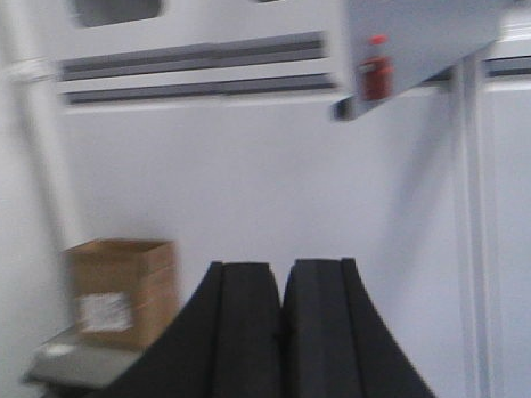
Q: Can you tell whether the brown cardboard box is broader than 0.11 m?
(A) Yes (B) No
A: A
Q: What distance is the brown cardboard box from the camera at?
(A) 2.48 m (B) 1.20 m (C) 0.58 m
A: B
